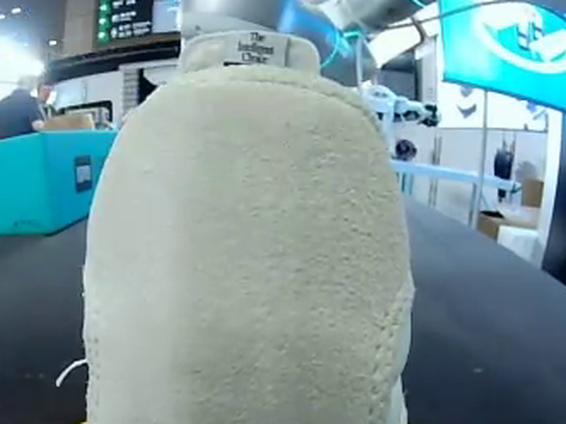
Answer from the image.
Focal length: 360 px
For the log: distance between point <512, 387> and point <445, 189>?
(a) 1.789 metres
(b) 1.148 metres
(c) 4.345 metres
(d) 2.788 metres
c
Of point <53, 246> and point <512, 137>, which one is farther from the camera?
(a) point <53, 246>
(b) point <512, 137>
b
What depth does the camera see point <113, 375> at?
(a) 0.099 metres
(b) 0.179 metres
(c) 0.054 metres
c
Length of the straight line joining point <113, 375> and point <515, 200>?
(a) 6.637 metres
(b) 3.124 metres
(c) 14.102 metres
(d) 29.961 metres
b
